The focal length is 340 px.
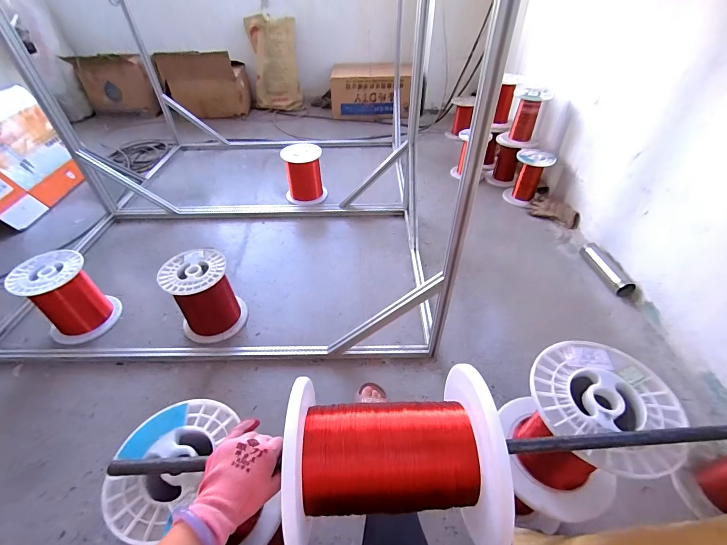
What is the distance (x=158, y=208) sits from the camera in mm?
1607

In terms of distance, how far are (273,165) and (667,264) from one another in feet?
6.079

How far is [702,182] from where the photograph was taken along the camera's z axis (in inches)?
38.49

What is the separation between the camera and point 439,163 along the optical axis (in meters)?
1.977

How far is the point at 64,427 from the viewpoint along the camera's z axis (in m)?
0.885

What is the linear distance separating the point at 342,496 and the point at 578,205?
1.555 metres

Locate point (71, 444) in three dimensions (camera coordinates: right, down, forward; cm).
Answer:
(-75.3, 44.5, 86.0)

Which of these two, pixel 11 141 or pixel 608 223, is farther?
pixel 11 141

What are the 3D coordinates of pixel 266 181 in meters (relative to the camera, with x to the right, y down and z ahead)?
(-0.541, -0.503, 1.887)

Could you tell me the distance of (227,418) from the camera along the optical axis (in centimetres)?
48.3

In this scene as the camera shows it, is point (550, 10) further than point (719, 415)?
Yes

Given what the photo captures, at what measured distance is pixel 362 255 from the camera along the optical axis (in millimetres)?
1425

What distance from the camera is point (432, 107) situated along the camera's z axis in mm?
2411

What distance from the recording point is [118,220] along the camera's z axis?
5.117 feet

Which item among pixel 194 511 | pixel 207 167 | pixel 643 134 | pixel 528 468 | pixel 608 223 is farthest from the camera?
pixel 207 167

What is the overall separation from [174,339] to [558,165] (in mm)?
1772

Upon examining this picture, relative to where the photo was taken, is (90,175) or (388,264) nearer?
(388,264)

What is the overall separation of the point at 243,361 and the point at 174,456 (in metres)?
0.626

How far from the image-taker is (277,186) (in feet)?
6.126

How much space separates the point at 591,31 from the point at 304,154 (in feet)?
4.237

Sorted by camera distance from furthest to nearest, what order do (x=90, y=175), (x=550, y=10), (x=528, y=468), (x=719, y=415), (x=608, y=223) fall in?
1. (x=550, y=10)
2. (x=90, y=175)
3. (x=608, y=223)
4. (x=719, y=415)
5. (x=528, y=468)

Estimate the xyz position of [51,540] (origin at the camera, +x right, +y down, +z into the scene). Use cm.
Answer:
(-67.5, 58.0, 71.5)

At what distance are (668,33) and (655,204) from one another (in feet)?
1.708
